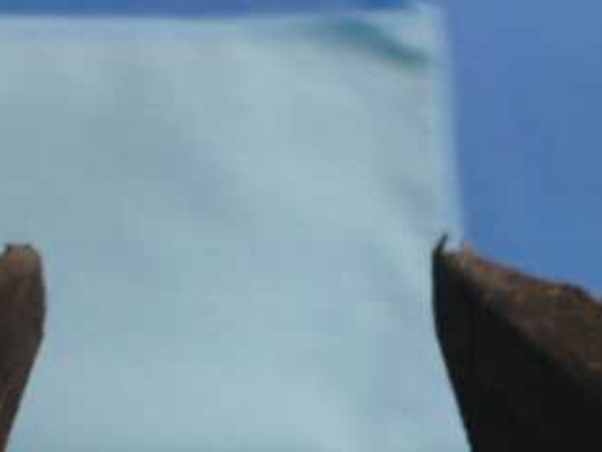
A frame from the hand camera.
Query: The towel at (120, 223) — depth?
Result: 13.0 in
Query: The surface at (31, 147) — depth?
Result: 13.3 in
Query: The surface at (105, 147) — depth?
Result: 13.4 in
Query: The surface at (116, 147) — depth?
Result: 13.4 in
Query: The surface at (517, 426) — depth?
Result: 5.5 in
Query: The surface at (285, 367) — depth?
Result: 12.4 in
